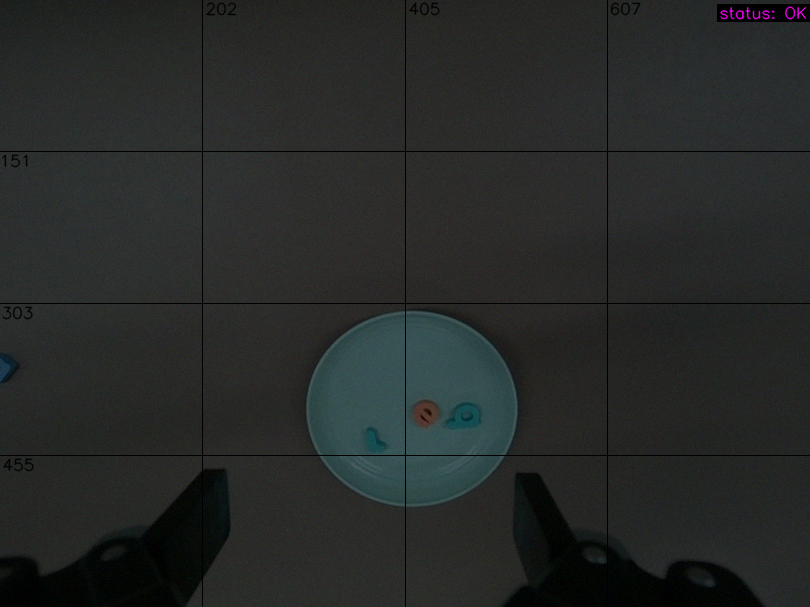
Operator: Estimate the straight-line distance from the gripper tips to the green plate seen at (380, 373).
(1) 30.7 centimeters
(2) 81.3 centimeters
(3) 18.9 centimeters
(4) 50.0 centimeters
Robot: 1
